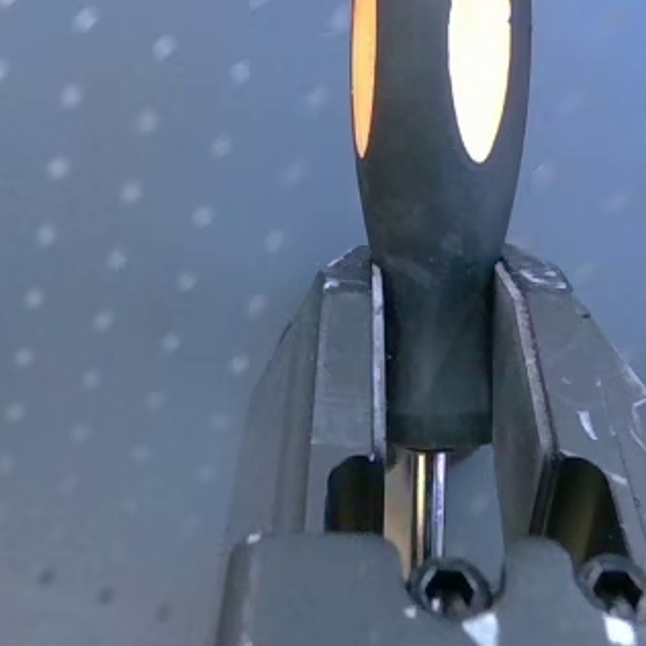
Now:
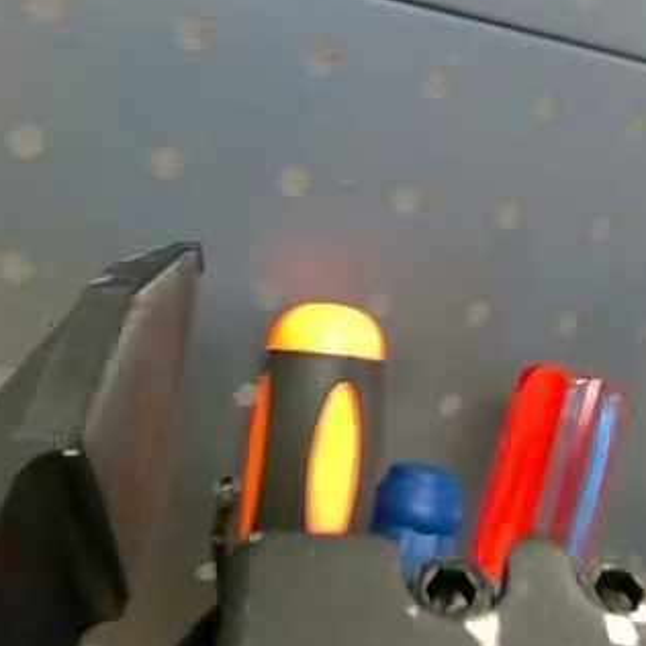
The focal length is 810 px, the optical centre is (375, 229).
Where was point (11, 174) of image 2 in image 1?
out of view
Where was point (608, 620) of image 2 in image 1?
on the gripper
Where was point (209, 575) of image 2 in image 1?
out of view
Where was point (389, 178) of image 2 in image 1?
out of view
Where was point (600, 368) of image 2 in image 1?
out of view
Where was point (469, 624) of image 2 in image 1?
on the gripper
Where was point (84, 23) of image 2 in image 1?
out of view
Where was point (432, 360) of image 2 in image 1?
out of view
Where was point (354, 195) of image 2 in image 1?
out of view
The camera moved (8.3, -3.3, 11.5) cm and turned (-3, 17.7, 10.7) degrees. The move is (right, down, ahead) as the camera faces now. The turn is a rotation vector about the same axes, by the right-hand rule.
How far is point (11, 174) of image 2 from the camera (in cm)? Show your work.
In image 1: out of view, so can't triangulate
Depth by eye ≈ 14.3 cm
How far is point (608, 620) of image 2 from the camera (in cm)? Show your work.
In image 1: it moves with the camera, so can't triangulate
Depth by eye ≈ 5.8 cm
